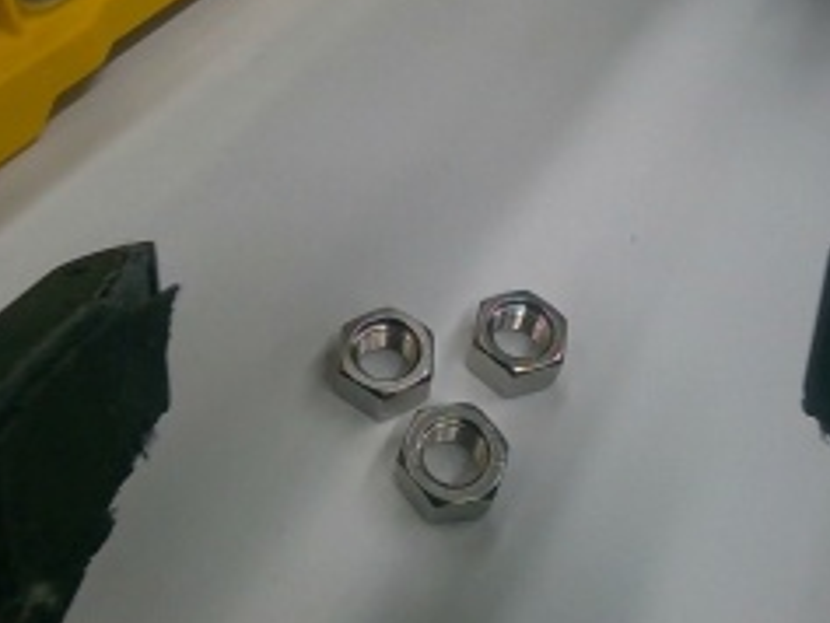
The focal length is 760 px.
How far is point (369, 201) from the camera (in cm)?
20.5
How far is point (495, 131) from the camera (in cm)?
22.5
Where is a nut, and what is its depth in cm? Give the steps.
Pixel: (453, 488)
Edges: (451, 407), (451, 519)
Size in pixels = 519 - 407 = 112 px
Real size ≈ 2.2 cm
Depth = focal length · real size / size in pixels = 760 · 2.2 / 112 = 14.9 cm
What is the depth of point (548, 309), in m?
0.174
